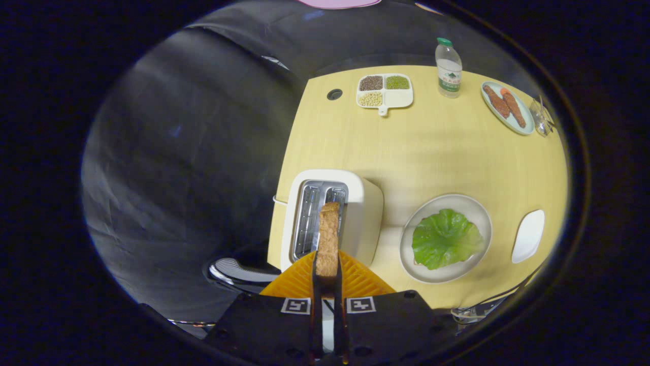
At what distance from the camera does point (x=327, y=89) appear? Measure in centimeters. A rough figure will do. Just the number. 49
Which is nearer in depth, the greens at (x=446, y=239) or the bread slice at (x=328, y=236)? bread slice
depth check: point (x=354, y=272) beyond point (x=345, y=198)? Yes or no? No.
